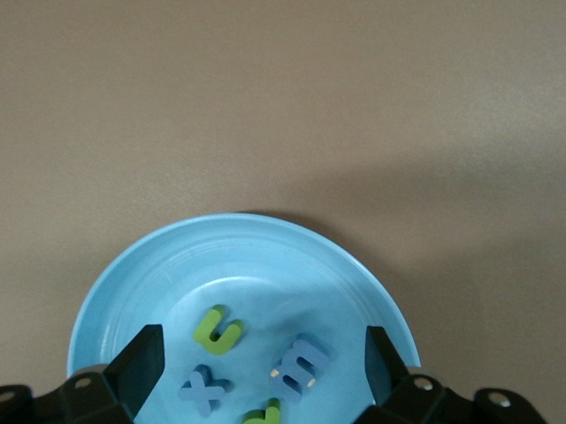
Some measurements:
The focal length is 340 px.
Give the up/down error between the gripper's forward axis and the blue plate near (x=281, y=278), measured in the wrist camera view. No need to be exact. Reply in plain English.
Go 2cm up.
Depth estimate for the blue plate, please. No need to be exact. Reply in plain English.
The camera is 20cm from the blue plate.
